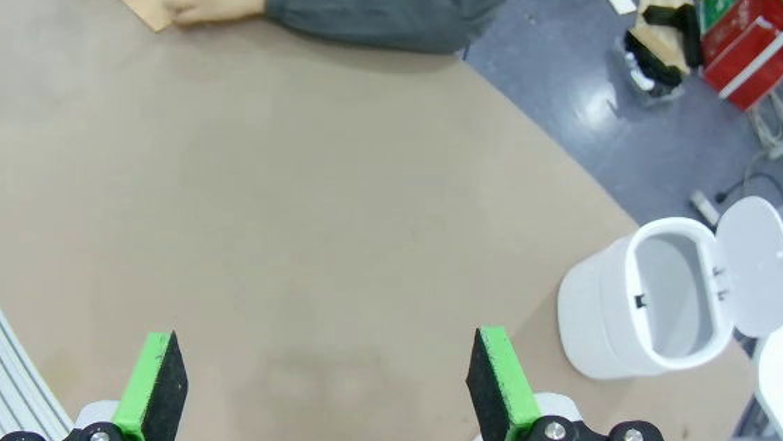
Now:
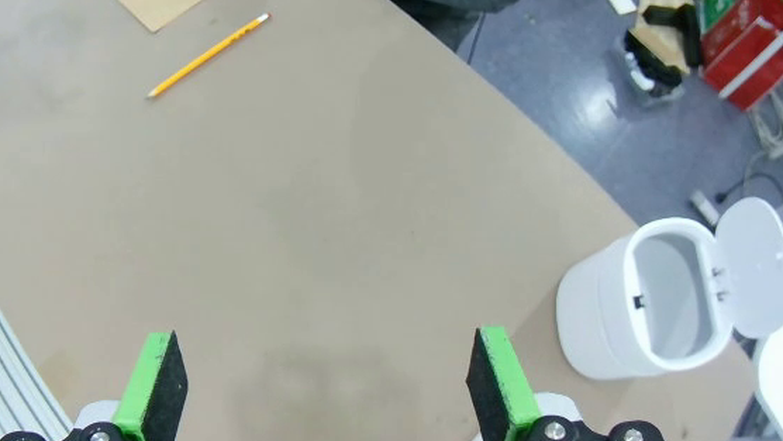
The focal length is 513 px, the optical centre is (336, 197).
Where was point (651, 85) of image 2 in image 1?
[651, 85]
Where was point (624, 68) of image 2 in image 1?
[624, 68]
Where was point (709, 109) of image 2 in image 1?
[709, 109]
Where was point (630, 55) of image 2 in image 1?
[630, 55]
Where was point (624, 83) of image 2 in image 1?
[624, 83]
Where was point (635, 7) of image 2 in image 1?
[635, 7]
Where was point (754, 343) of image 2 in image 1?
[754, 342]
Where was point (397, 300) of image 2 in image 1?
[398, 300]
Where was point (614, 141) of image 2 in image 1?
[614, 141]
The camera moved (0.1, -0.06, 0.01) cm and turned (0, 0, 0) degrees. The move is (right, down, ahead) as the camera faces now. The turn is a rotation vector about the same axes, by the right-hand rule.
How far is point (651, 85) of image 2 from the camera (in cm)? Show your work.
In image 1: (651, 85)
Lens distortion: too large to triangulate
Depth ≈ 157.0 cm
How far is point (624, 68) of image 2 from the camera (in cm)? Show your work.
In image 1: (624, 68)
Lens distortion: too large to triangulate
Depth ≈ 173.7 cm
